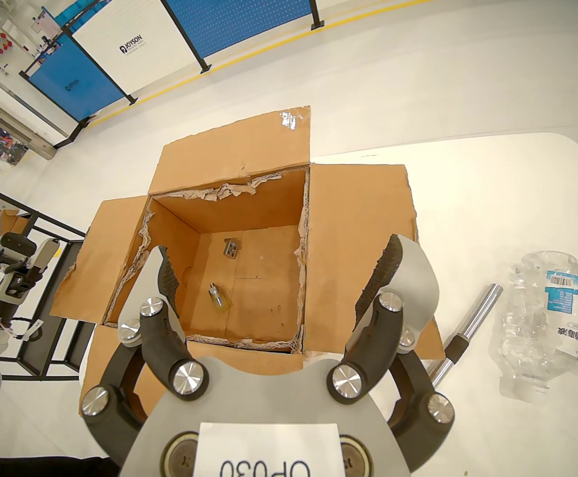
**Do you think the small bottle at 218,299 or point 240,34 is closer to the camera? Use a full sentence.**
Of the small bottle at 218,299 and point 240,34, the one in front from the camera's view is the small bottle at 218,299.

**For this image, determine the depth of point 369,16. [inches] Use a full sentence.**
The range from the camera to point 369,16 is 74.4 in.

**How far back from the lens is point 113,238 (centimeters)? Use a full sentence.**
The camera is separated from point 113,238 by 37.4 cm.

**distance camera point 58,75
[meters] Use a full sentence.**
In camera coordinates, point 58,75 has a depth of 2.856 m.

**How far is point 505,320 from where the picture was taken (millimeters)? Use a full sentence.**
The depth of point 505,320 is 260 mm.

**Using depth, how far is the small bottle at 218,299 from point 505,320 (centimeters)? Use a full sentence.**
As the crow flies, the small bottle at 218,299 to point 505,320 is 44.7 cm.

